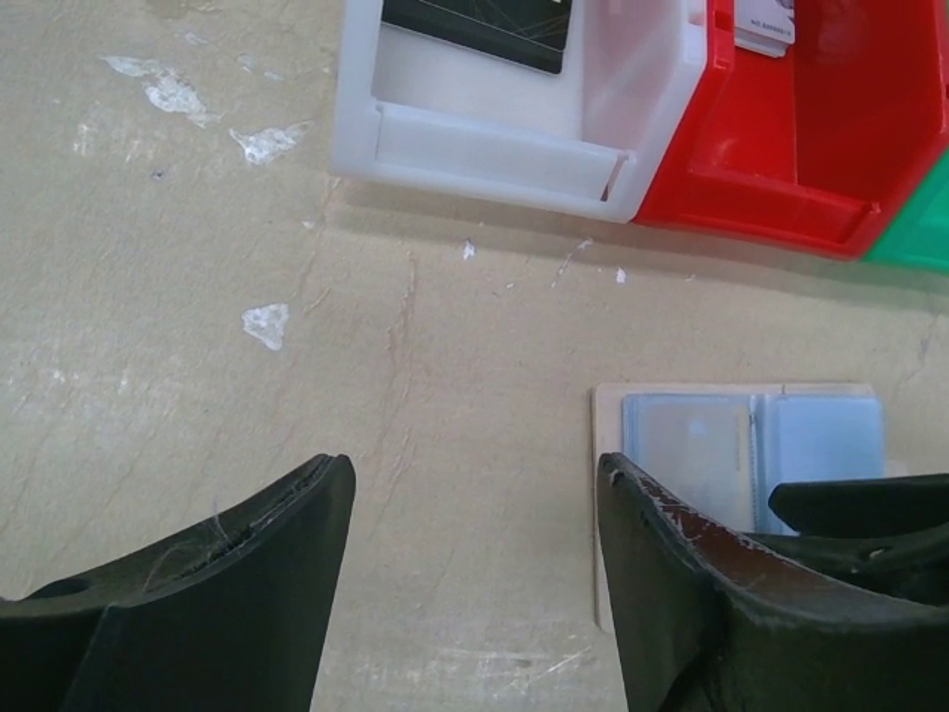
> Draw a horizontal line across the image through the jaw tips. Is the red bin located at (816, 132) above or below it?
above
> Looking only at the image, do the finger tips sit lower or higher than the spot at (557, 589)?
higher
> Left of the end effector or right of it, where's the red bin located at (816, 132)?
right
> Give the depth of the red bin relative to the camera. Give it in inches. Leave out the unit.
12.3
